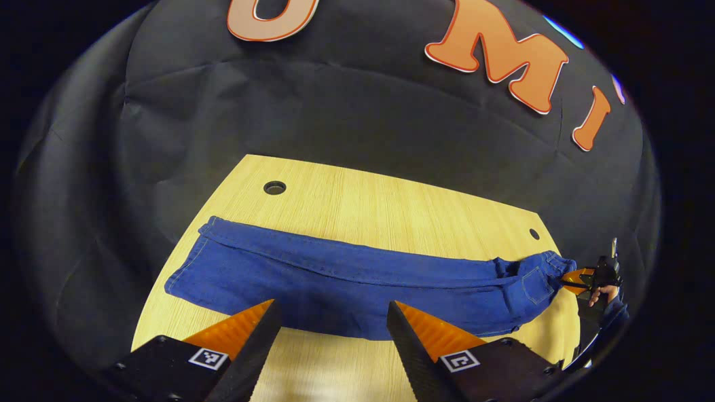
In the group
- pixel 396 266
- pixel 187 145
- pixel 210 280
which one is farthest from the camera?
pixel 187 145

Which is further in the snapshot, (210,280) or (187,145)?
(187,145)

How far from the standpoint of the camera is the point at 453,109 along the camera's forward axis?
0.43 metres

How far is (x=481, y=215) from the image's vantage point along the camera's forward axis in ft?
1.94

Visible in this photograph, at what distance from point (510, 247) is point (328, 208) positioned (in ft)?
1.81

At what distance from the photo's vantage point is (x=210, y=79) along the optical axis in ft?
1.24

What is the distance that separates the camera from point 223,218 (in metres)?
0.40

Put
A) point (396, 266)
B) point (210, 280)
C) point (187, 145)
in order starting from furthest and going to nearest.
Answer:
point (187, 145) > point (396, 266) > point (210, 280)

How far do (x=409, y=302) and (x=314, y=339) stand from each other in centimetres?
17.9

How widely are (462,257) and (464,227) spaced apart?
0.386 feet

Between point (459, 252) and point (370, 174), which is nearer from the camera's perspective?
point (459, 252)

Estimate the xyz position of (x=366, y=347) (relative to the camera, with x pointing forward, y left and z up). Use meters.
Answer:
(0.255, -0.020, -0.246)

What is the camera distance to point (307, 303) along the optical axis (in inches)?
11.61

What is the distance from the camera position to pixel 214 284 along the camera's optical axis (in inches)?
10.65

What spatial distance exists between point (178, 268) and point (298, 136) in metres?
0.46

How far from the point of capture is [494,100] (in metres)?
0.38

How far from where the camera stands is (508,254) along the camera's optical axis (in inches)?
19.66

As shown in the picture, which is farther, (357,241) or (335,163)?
(335,163)

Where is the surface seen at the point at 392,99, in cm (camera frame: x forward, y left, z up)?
(43.6, -8.4, 25.9)

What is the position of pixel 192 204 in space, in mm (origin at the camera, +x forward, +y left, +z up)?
(601, 573, 0)

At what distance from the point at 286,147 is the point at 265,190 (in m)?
0.16

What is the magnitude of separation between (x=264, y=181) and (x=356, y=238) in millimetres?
298

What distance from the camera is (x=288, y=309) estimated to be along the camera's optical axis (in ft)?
0.91
